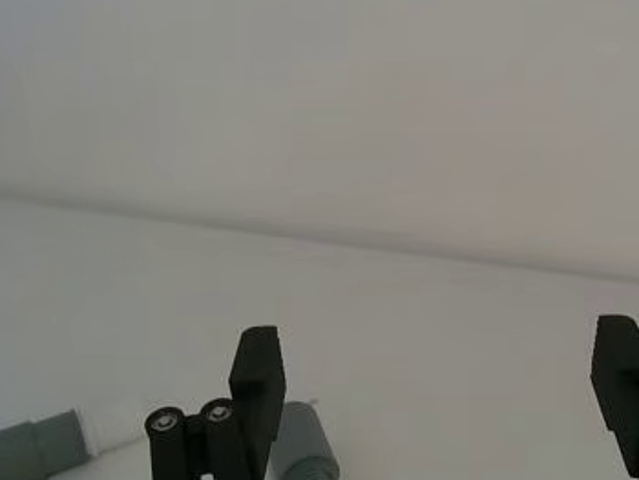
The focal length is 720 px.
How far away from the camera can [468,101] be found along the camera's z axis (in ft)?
1.733

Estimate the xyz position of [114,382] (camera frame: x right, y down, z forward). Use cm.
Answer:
(-12.8, 9.0, 46.9)

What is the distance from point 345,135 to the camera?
578 mm

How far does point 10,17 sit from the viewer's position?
0.591 metres

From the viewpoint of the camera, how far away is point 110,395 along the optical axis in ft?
1.505

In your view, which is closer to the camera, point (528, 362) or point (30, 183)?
point (528, 362)

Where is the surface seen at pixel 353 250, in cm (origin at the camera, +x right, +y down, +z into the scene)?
(2.9, 0.9, 60.4)

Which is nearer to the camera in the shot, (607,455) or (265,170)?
(607,455)

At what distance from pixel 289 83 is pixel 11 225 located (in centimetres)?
26.7

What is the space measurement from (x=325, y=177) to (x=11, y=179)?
289mm

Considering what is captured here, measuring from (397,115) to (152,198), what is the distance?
9.43 inches

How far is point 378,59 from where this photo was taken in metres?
0.536

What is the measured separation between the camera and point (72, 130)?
2.091 feet

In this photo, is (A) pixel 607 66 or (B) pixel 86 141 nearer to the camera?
(A) pixel 607 66

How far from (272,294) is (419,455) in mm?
198

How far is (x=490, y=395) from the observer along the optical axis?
0.444m

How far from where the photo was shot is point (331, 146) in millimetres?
588

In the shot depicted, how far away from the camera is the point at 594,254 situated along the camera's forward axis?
1.816ft

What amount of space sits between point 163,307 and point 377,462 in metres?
0.219

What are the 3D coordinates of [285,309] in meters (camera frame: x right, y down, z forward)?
(-0.024, 0.052, 0.542)

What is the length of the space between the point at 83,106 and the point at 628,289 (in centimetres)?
46.8
